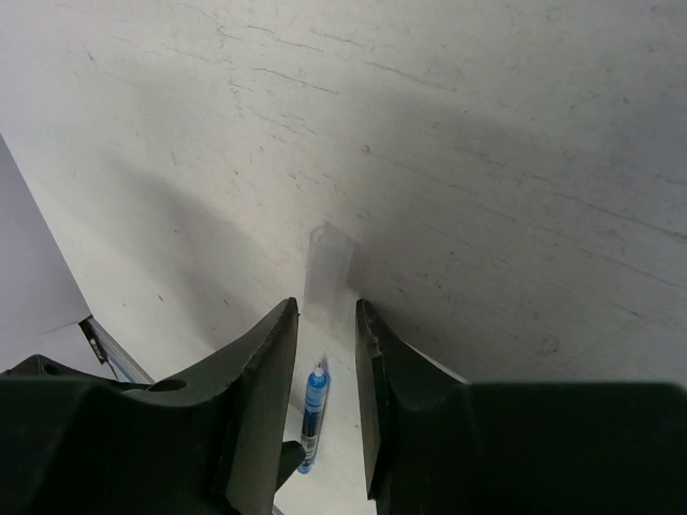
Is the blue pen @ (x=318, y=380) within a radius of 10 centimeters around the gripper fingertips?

Yes.

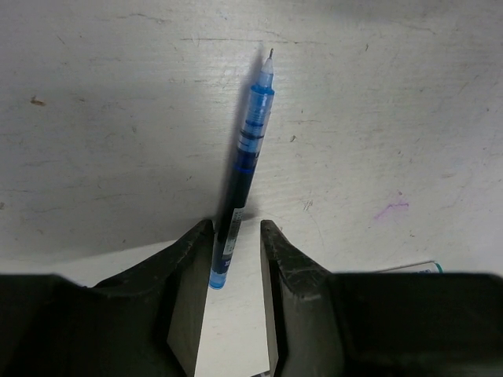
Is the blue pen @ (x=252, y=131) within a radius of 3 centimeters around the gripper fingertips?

No.

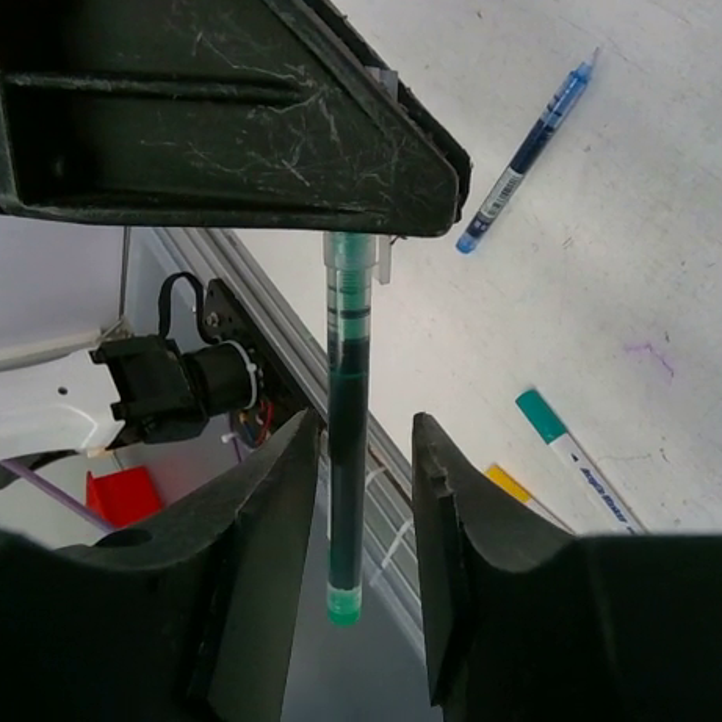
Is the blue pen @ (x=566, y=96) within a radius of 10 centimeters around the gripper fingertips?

No.

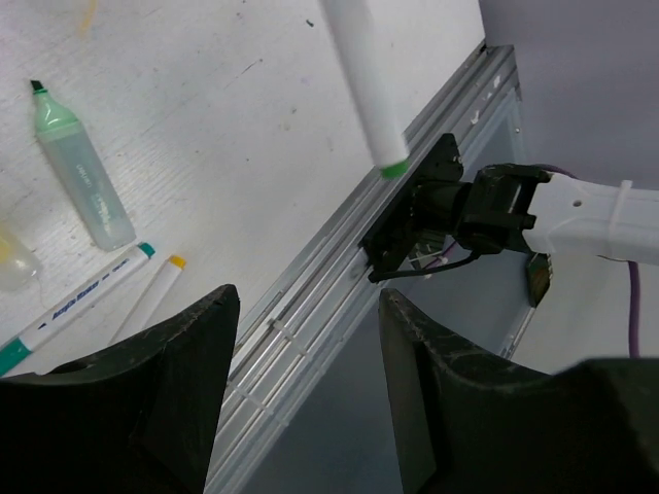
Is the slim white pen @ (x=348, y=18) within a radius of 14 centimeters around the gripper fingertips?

Yes.

